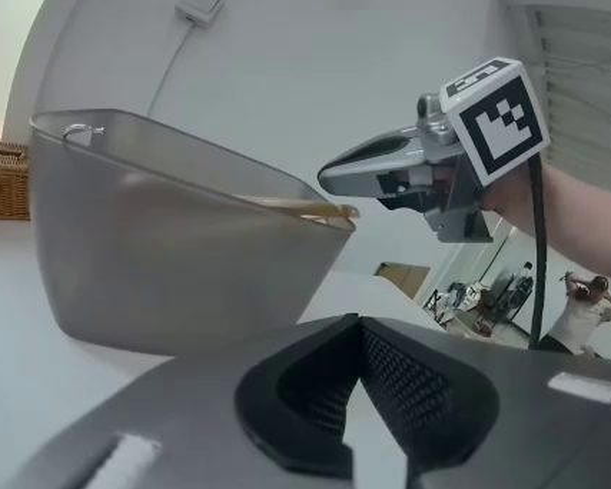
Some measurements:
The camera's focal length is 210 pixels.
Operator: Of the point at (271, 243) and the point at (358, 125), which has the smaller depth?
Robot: the point at (271, 243)
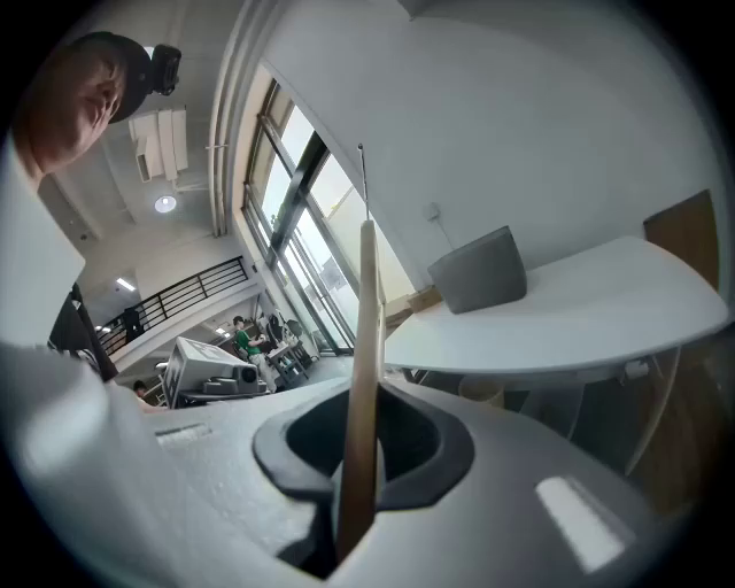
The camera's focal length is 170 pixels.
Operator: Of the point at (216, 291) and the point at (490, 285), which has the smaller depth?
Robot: the point at (490, 285)
